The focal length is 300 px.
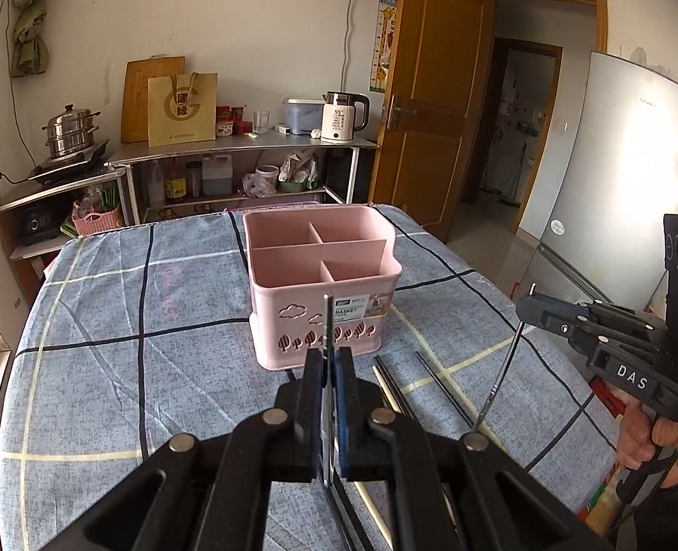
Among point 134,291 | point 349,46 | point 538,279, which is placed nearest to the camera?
point 134,291

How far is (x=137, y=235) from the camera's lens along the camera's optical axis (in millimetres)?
472

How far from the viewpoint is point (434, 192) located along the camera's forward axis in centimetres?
177.5

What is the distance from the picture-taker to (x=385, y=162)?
143.2cm

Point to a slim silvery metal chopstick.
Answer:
(326,324)

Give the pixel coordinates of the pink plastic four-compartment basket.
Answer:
(324,280)

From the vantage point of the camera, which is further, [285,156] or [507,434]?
[285,156]

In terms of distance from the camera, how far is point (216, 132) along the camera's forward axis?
1.223 m

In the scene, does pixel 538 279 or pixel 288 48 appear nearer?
pixel 538 279

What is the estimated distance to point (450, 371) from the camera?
1.090ft

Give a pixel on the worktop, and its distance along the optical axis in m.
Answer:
(135,344), 0.293 m

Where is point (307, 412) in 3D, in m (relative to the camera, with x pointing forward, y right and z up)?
(0.083, -0.009, -0.041)

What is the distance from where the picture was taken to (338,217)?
338 millimetres

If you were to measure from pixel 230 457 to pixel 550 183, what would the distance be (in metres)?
3.059

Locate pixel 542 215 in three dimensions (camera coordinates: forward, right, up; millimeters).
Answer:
(2374, 1950, 574)

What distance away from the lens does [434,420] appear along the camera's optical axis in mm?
276

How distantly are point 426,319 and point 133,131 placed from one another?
152.7 centimetres

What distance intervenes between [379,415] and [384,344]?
0.938 feet

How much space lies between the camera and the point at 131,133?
3.597 ft

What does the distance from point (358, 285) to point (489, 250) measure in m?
2.328
